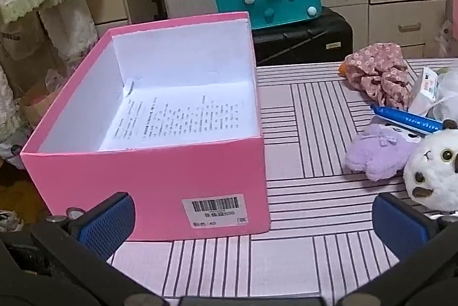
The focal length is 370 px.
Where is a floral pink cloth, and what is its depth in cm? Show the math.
Location: (380, 71)
Endpoints: (371, 104), (382, 42)
Apparent span = √((382 - 371)² + (104 - 42)²) = 63 px
Actual span ≈ 8.3 cm
Distance = focal length · actual span / apparent span = 370 · 8.3 / 63 = 48.7 cm
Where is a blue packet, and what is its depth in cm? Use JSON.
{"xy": [419, 121], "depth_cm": 34.8}
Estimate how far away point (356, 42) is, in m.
1.325
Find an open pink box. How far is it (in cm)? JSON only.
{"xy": [151, 165], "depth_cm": 26.5}
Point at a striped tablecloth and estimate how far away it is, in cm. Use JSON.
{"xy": [310, 250], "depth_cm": 29.6}
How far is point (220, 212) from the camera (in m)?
0.296
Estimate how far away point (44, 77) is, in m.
1.274
